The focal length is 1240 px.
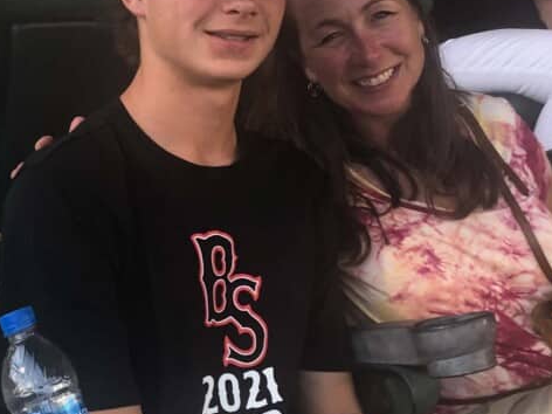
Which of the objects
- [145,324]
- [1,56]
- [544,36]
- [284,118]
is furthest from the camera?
[544,36]

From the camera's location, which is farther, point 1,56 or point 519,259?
point 1,56

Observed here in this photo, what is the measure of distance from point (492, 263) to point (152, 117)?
0.58m

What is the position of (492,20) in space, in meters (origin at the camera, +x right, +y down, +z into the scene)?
(0.57, -0.49, 3.23)

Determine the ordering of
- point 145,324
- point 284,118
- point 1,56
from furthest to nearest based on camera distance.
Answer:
1. point 1,56
2. point 284,118
3. point 145,324

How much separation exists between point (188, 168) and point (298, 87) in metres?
0.40

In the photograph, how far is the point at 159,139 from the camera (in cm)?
141

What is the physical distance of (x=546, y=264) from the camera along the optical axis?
5.76ft

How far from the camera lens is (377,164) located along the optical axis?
176 centimetres

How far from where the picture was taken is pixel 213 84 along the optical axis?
4.63 ft

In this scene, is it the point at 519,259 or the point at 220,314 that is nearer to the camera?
the point at 220,314

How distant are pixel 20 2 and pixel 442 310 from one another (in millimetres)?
1157

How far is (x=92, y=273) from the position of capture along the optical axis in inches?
49.8

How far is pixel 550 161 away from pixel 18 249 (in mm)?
1220

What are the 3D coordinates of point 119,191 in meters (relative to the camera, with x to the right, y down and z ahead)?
(-0.17, -0.02, 1.33)

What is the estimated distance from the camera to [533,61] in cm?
290

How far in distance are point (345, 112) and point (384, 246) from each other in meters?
0.23

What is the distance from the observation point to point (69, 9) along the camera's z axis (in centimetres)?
247

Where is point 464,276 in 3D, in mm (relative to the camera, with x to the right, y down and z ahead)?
(265, 98, 1722)

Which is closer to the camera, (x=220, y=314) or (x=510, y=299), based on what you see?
(x=220, y=314)

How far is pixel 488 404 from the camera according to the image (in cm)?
167

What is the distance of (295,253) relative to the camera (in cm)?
148

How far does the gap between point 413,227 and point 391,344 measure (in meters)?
0.23
